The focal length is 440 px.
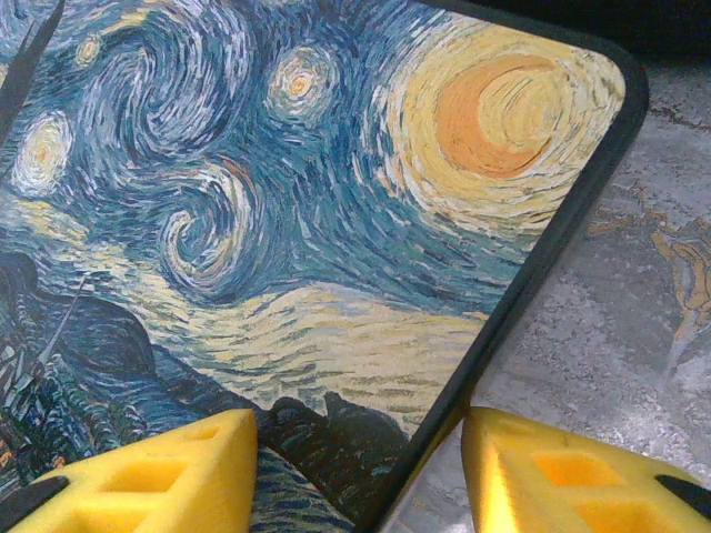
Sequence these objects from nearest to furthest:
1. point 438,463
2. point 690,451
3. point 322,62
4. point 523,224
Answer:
point 523,224
point 322,62
point 690,451
point 438,463

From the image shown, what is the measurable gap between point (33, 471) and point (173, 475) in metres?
0.08

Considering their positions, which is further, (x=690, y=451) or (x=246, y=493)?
(x=690, y=451)

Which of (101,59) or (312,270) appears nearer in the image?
(312,270)

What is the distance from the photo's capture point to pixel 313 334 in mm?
93

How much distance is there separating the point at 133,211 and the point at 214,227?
0.03 metres

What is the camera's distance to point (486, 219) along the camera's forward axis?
8.4 centimetres

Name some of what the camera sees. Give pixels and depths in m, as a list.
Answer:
- painted box (278, 222): 0.101 m

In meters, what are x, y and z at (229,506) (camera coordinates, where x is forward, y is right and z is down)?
(0.075, -0.022, 0.042)

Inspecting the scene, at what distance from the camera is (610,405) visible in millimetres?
140

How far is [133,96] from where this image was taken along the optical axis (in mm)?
129

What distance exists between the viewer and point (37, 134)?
0.14 metres

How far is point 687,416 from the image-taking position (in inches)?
5.19

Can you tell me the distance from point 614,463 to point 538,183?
0.160 feet

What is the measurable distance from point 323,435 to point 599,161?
0.245 ft

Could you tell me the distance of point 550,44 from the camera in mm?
85

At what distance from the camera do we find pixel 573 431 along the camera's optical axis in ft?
0.47

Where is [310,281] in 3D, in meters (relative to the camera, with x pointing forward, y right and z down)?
(0.096, -0.010, 0.003)
